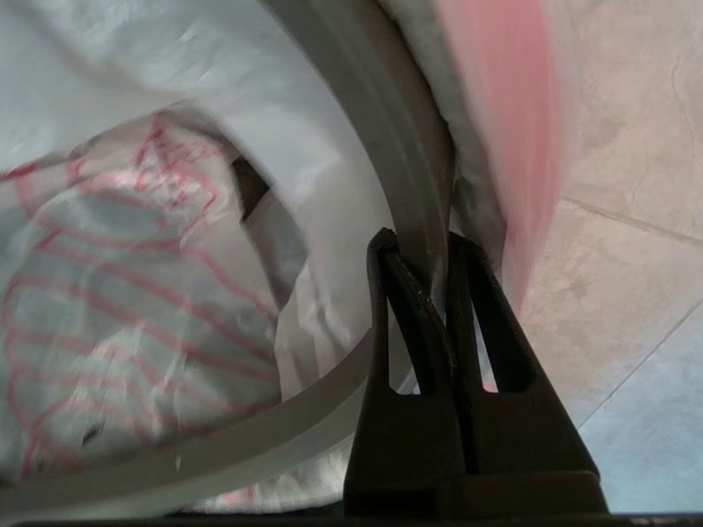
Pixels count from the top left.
Compute the depth of the new bag seen at [111, 323] in camera coordinates. Roughly is fine. Answer in a sentence.

The depth of the new bag seen at [111, 323] is 21cm.

Of the spot at [255, 227] and the spot at [621, 307], which one is farther from the camera? Answer in a sentence.

Of the two, the spot at [621, 307] and the spot at [255, 227], the farther is the spot at [621, 307].

From the camera, how far is the spot at [118, 256]? Roughly is fine. Answer in a sentence.

Looking through the camera, the spot at [118, 256] is about 20cm away.

Can you tell if the spot at [120, 293] is closer to the camera than the spot at [602, 425]?

Yes.

